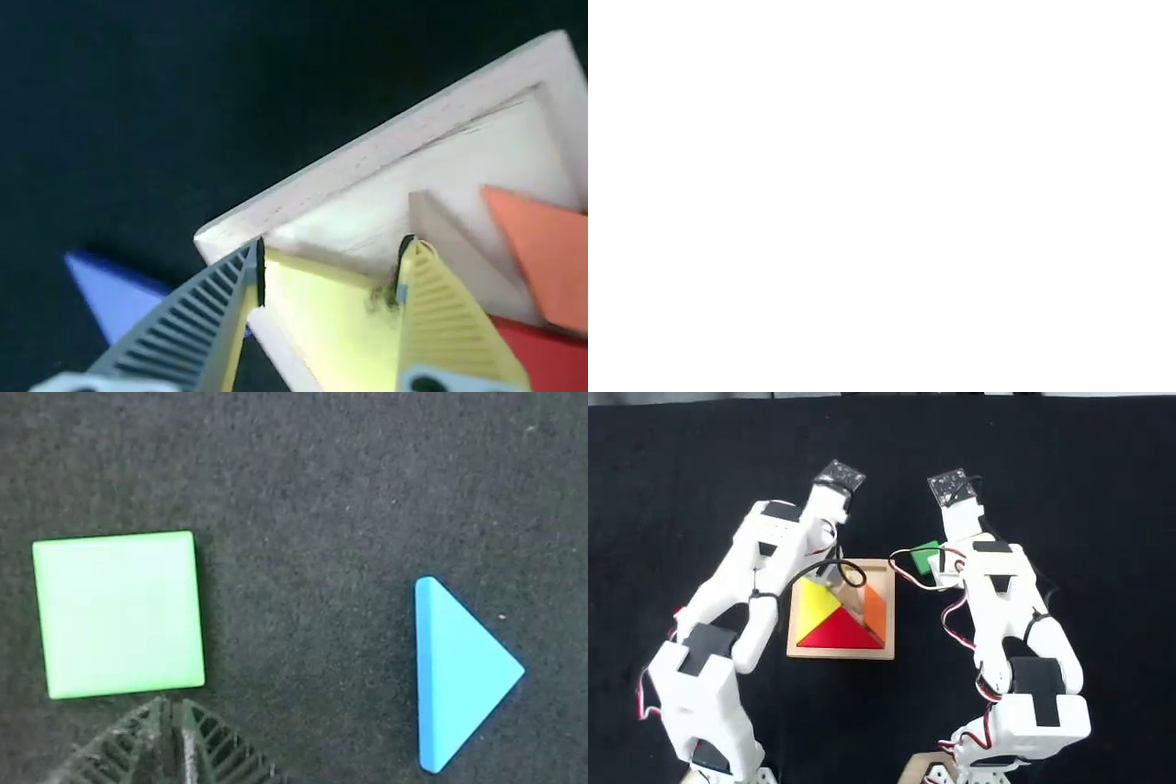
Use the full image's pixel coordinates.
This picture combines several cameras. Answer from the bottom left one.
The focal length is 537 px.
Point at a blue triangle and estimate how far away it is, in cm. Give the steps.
Location: (455, 672)
Edge pixels: (416, 675), (523, 673)
Apparent size = √((523 - 416)² + (675 - 673)²) = 107 px
Real size ≈ 2.5 cm
Distance from the camera = focal length × real size / apparent size = 537 × 2.5 / 107 = 12.5 cm
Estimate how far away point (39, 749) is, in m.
0.133
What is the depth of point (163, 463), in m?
0.128
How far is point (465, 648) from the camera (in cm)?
13.1
